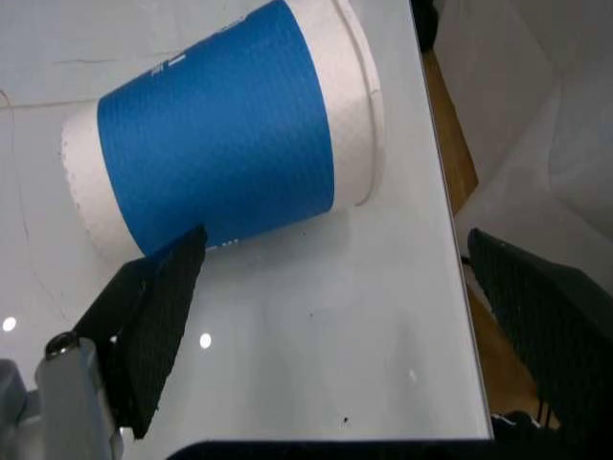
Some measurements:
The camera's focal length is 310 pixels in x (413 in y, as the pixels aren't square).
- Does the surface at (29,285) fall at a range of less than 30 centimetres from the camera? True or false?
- true
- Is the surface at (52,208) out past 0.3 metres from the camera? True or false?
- false
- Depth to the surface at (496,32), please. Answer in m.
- 1.064 metres
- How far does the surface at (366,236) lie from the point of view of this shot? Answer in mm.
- 168 millimetres
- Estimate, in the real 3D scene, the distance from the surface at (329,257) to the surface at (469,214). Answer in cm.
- 89.2 centimetres
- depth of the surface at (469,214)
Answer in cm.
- 91.4 centimetres
